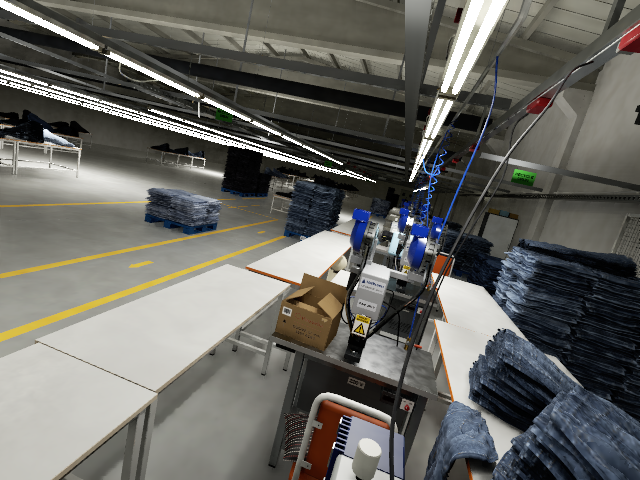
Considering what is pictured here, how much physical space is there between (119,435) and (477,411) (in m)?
1.82

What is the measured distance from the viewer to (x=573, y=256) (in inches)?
126.12

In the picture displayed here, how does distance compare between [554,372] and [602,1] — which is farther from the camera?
[602,1]

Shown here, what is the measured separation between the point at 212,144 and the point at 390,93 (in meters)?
24.28

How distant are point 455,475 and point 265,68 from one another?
1811.0cm

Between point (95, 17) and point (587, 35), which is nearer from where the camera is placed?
point (587, 35)

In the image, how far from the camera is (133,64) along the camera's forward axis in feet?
9.00

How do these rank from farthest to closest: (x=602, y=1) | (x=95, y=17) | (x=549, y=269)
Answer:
(x=95, y=17) > (x=602, y=1) > (x=549, y=269)

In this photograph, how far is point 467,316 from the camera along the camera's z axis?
2.76 meters

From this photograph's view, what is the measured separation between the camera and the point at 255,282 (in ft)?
7.76

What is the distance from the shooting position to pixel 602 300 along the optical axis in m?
2.85

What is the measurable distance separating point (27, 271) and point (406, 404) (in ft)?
12.33

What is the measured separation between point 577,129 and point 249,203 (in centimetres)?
945.5

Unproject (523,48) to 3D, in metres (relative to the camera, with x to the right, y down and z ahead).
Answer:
(4.767, -4.486, 7.844)

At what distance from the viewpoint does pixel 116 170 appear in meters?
11.93

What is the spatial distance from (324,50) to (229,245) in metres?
6.33

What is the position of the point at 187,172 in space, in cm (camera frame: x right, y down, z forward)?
(-700.4, -356.8, 1769.8)

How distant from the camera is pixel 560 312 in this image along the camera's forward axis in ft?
9.69

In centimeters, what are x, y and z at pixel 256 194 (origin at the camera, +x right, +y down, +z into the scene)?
(-271.2, -194.3, 1430.0)

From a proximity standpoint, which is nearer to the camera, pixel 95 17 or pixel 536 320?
pixel 536 320

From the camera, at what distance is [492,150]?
48.681ft

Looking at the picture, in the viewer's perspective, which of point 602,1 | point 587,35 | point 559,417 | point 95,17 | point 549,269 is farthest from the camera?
point 95,17

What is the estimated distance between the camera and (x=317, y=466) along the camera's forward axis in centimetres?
118.4
